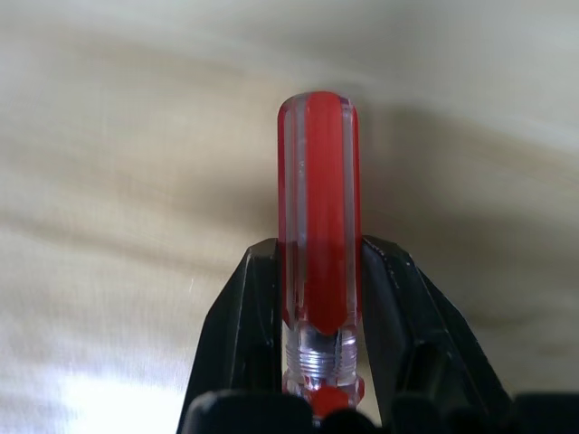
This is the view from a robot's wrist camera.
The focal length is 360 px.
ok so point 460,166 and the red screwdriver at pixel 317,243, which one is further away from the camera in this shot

Point 460,166

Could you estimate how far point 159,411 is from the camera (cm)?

11.1 centimeters

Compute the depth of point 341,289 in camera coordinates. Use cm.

9.3 centimeters

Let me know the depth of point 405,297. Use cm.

7.0 centimeters

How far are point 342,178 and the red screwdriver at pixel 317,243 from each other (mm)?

18 millimeters

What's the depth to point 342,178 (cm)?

9.3 centimeters

